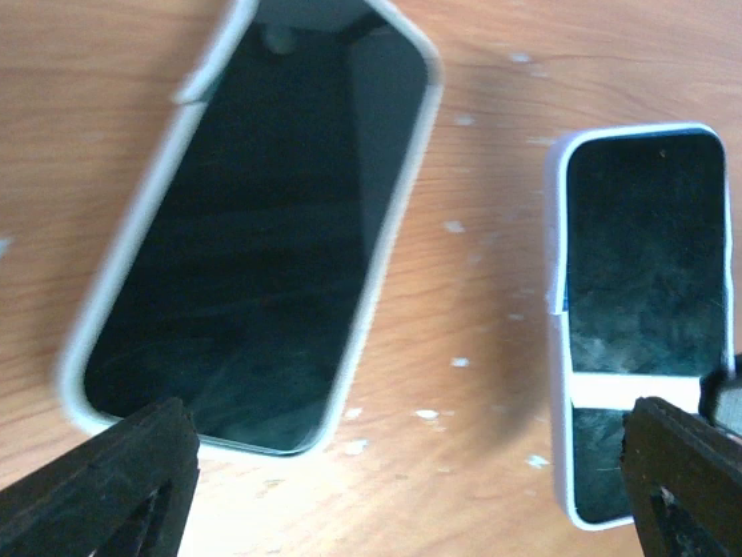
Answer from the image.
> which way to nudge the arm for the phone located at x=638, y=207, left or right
right
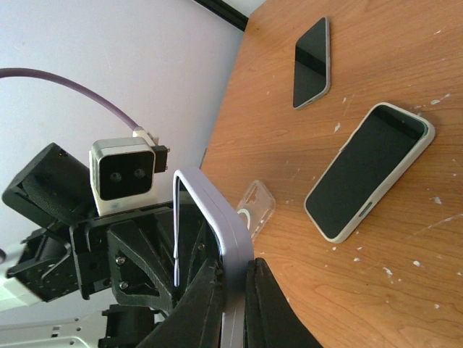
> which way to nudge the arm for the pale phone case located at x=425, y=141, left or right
right
